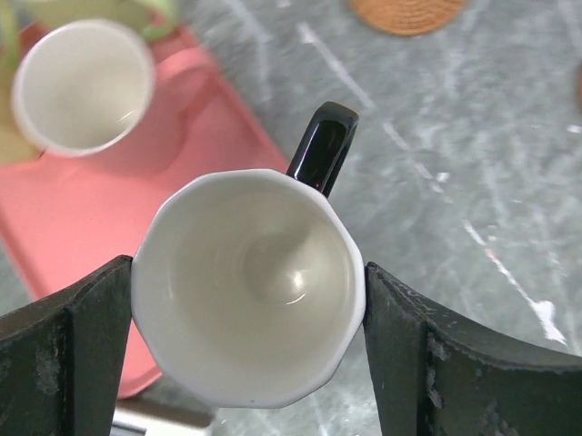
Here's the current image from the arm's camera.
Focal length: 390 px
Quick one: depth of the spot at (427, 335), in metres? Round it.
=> approx. 0.09 metres
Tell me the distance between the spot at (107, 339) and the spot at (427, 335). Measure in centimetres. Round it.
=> approx. 9 centimetres
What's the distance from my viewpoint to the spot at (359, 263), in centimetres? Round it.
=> approx. 13 centimetres
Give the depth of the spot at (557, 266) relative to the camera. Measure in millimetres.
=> approx. 309 millimetres
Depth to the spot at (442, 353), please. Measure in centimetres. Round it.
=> approx. 8 centimetres
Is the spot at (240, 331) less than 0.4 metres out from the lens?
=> yes
